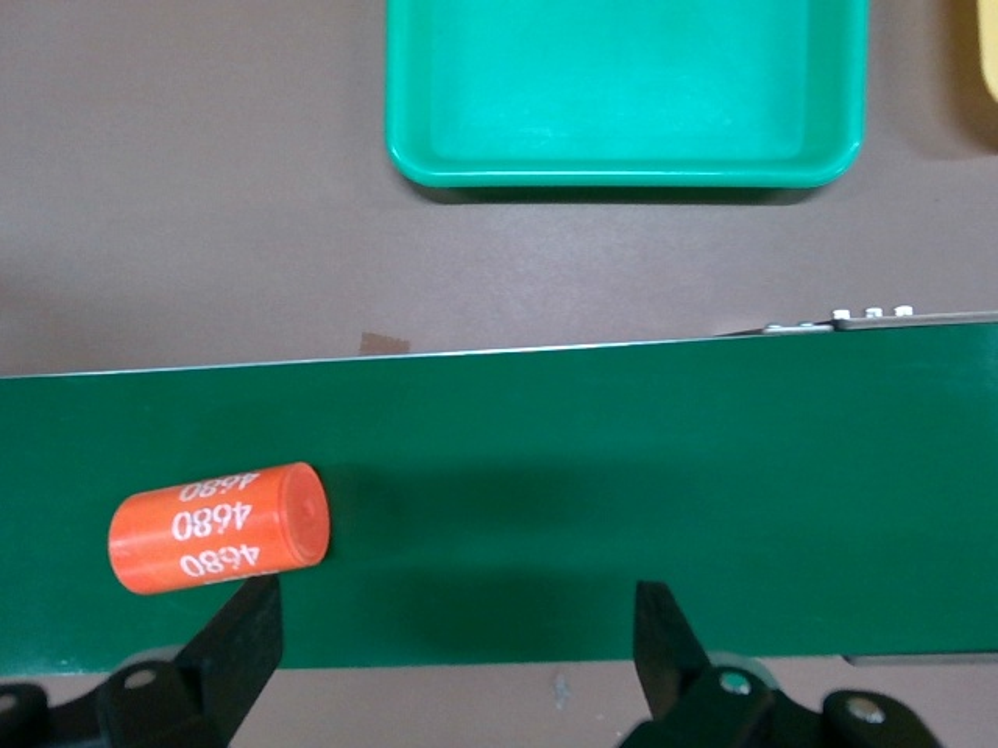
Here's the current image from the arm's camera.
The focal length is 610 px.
Q: Compute the depth of the orange cylinder in camera coordinates. In m, please. Leave out the unit.
A: 0.246
Q: Not the length, the width: how wide is the orange cylinder in m? Leave out the unit.
A: 0.043
